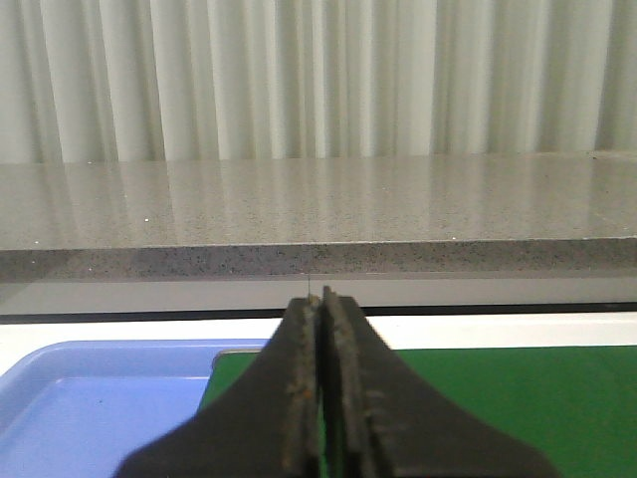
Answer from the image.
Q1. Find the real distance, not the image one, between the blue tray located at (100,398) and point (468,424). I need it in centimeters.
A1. 47.3 cm

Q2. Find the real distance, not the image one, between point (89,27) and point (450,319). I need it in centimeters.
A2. 99.2 cm

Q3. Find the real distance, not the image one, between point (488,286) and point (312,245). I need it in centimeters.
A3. 22.0 cm

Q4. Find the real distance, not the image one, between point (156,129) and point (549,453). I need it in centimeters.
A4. 105.6 cm

